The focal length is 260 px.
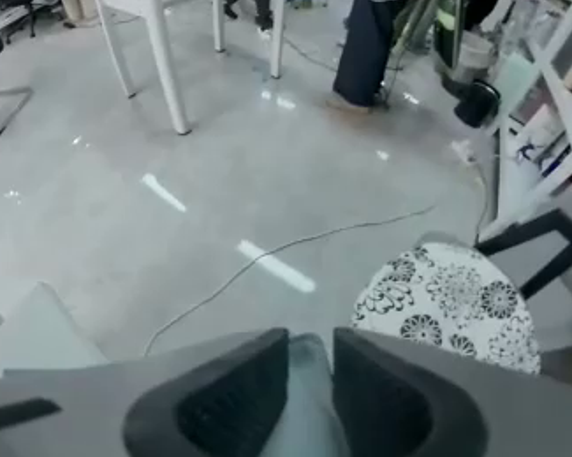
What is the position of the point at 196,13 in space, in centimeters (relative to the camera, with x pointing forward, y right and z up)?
(188.2, -85.1, 188.5)

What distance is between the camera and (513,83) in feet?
3.824

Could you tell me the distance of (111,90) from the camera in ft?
4.296

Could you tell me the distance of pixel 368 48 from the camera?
3.327ft

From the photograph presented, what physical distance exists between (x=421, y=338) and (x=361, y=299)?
117 millimetres

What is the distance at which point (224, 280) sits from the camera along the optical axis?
0.886 m

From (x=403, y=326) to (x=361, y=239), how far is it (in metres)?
0.615

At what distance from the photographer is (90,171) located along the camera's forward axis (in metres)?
1.041

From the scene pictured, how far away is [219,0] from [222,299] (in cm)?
165.3

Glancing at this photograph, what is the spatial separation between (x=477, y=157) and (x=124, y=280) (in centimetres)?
181.3

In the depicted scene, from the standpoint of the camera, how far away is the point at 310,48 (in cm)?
167.7

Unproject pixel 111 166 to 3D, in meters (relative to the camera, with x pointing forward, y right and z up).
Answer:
(1.061, -0.778, 0.258)

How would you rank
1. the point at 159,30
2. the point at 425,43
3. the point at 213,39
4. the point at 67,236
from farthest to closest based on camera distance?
the point at 425,43, the point at 213,39, the point at 67,236, the point at 159,30

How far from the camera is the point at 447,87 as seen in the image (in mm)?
1575

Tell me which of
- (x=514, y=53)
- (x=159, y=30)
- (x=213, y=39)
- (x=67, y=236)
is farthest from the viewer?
(x=213, y=39)

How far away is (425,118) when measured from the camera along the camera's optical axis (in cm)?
139.8

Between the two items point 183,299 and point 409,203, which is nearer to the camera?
point 183,299

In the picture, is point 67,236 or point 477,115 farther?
point 477,115

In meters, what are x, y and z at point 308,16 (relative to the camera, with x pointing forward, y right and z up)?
(2.005, 0.177, 1.959)

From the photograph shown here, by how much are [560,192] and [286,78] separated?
148.9cm

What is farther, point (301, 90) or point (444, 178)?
point (301, 90)

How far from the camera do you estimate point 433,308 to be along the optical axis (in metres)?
0.408

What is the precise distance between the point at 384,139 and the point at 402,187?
309 mm
